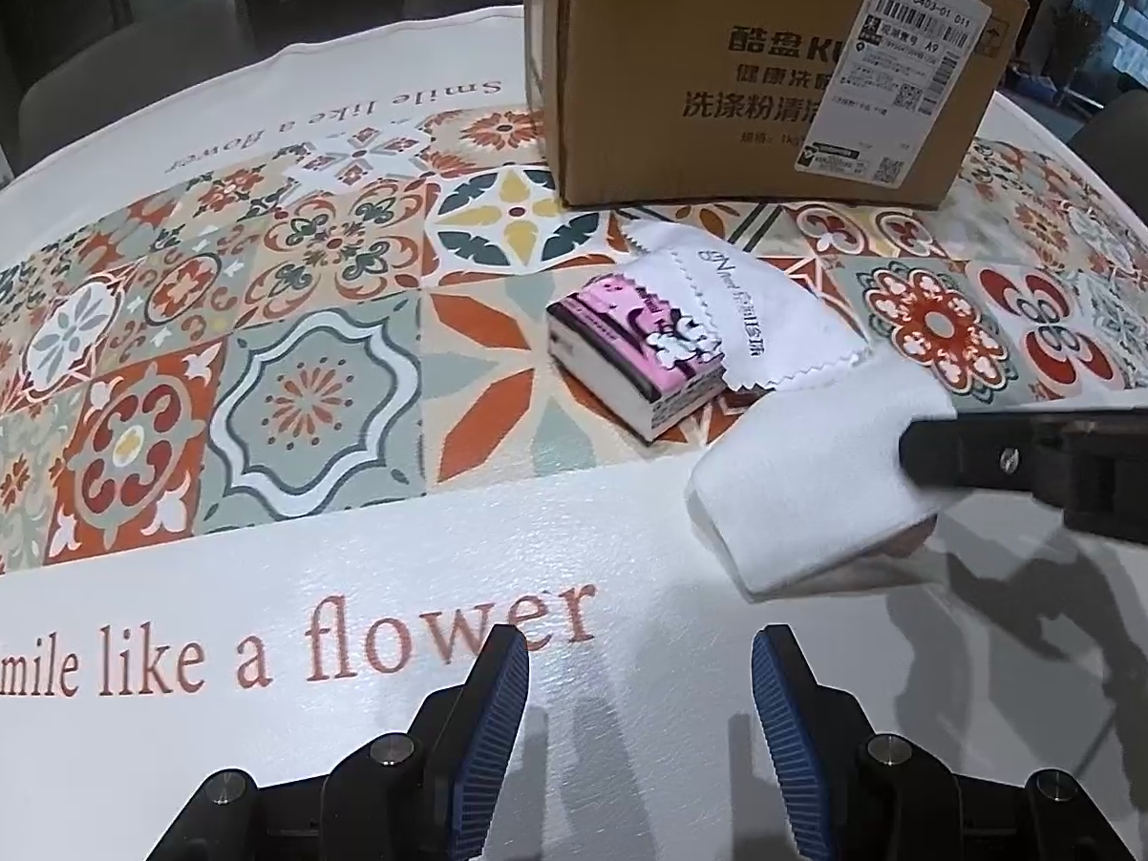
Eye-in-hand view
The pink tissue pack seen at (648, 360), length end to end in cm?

5.7 cm

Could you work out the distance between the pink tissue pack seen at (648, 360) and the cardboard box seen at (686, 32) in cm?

14.5 cm

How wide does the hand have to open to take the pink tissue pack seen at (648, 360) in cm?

3.9 cm

